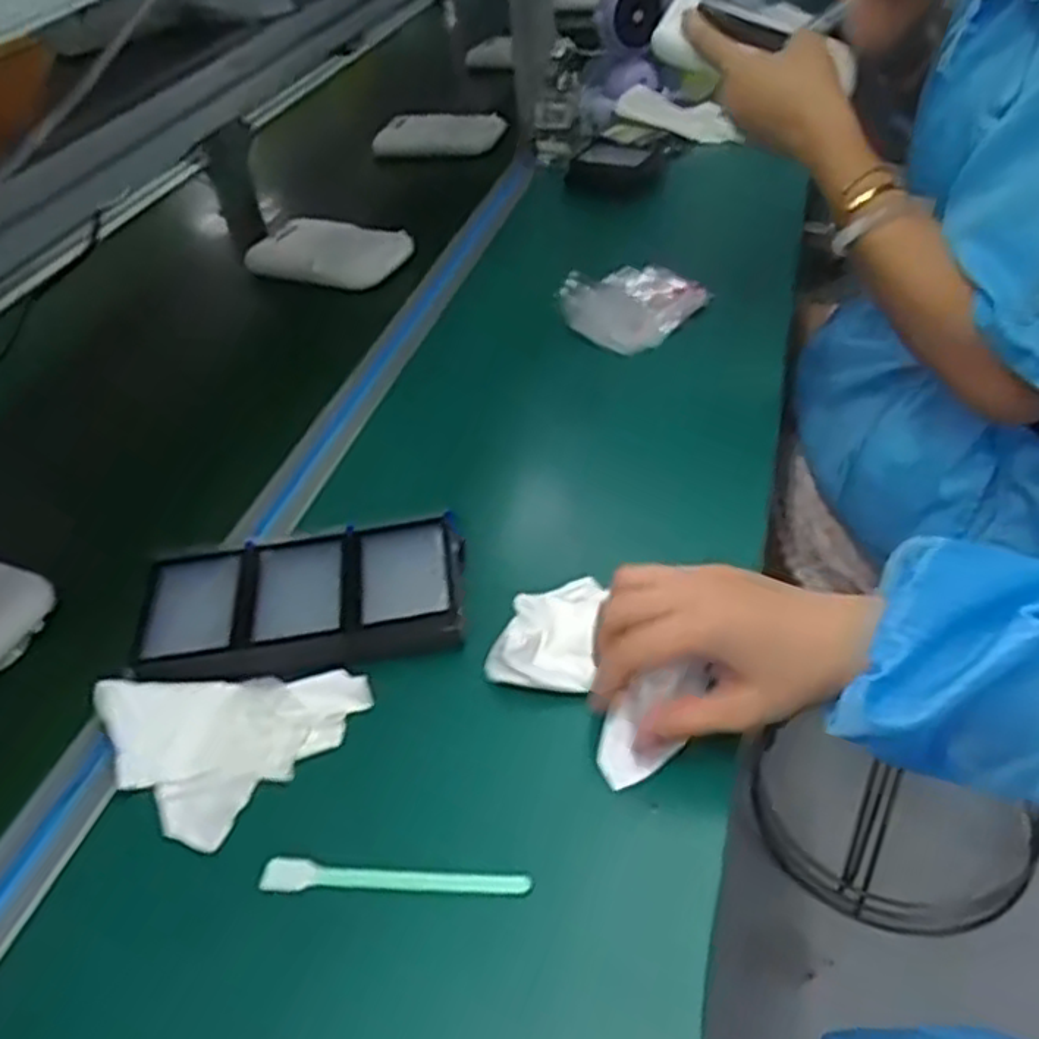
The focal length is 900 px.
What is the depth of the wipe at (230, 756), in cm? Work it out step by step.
Endpoints: (95, 711), (373, 701)
Real size ≈ 14.6 cm
Size in pixels = √((373 − 95)² + (711 − 701)²) = 278 px
Depth = focal length × real size / size in pixels = 900 × 14.6 / 278 = 47.3 cm
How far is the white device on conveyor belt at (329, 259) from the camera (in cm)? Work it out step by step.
Endpoints: (255, 244), (402, 264)
Real size ≈ 14.5 cm
Size in pixels = √((402 − 255)² + (264 − 244)²) = 148 px
Depth = focal length × real size / size in pixels = 900 × 14.5 / 148 = 88.2 cm
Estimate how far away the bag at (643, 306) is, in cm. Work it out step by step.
Endpoints: (562, 313), (710, 297)
Real size ≈ 12.4 cm
Size in pixels = √((710 − 562)² + (313 − 297)²) = 149 px
Depth = focal length × real size / size in pixels = 900 × 12.4 / 149 = 74.9 cm
